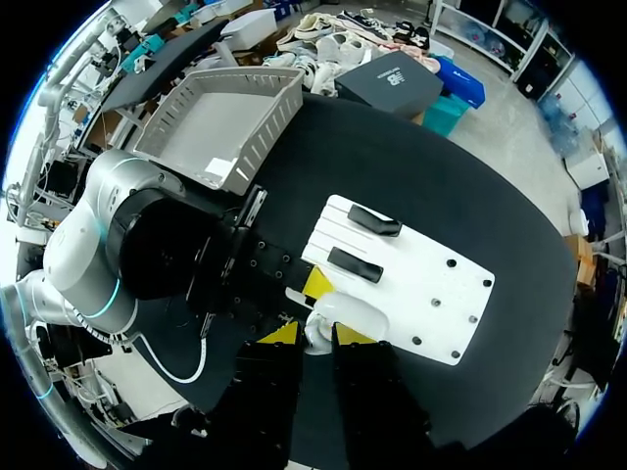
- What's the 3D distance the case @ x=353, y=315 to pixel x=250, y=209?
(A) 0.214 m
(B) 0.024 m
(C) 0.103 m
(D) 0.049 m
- C
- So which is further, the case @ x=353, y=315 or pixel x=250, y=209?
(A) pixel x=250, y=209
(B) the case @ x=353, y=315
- A
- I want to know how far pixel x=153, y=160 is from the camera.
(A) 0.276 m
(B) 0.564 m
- A
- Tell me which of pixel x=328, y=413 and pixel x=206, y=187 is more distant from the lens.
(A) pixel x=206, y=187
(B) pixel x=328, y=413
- A
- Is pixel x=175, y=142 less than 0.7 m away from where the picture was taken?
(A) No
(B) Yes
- B
